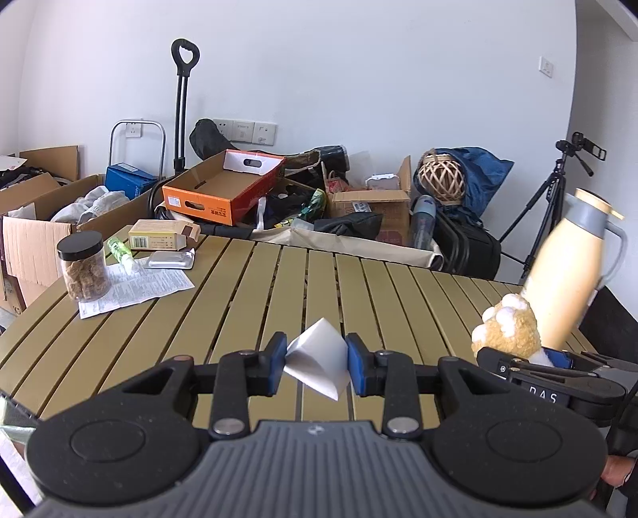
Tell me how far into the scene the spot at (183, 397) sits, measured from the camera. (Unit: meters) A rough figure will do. 0.07 meters.
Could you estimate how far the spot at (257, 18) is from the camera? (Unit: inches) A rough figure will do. 33 inches.
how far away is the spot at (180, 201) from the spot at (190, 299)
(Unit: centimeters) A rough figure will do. 37 centimeters.
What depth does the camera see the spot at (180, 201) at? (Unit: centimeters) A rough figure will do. 71 centimeters.
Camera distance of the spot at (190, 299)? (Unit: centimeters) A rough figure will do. 45 centimeters.
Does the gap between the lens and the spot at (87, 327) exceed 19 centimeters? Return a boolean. True
